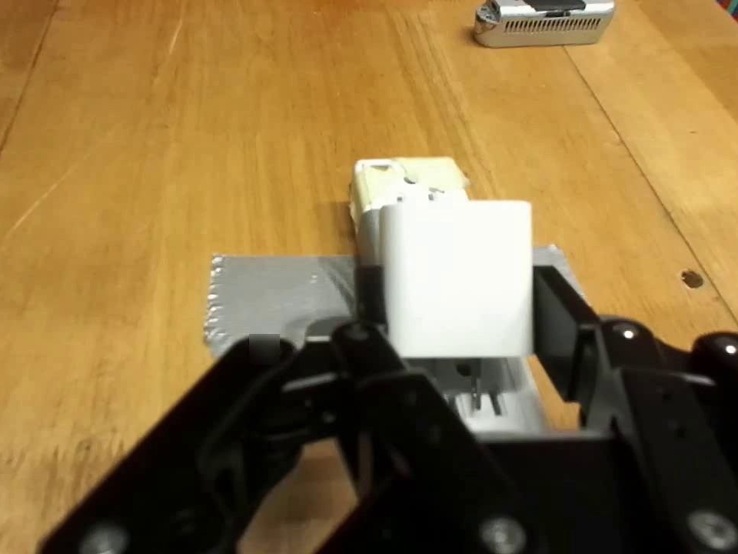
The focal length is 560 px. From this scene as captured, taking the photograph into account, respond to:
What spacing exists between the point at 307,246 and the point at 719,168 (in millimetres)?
222

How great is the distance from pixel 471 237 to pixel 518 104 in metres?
0.194

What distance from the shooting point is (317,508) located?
0.566 feet

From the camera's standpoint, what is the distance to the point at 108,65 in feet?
0.999

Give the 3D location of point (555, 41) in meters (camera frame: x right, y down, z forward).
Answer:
(0.117, -0.148, 0.355)

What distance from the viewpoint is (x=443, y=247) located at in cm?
15.1

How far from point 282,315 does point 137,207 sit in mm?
85

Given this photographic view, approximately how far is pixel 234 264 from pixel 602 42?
0.289m

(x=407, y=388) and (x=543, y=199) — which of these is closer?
(x=407, y=388)

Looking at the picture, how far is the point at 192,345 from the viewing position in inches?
8.00

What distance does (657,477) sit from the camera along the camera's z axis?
0.244 feet

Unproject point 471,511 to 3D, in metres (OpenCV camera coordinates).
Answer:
(0.013, 0.029, 0.069)

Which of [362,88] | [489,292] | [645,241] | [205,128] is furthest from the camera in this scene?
[362,88]

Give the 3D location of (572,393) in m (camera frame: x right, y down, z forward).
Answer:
(0.049, 0.028, 0.137)

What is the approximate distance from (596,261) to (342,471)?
0.144m

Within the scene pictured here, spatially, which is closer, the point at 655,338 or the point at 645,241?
the point at 655,338

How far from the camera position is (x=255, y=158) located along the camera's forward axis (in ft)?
0.879

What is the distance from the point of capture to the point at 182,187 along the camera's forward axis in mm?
252

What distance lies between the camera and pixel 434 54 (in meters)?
0.340

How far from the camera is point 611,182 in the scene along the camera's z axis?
281 millimetres

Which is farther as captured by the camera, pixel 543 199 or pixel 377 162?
pixel 543 199

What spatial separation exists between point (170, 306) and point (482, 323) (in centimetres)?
12.2

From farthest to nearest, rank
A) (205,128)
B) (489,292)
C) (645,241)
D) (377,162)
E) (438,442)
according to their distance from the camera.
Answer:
(205,128) > (645,241) > (377,162) > (489,292) > (438,442)
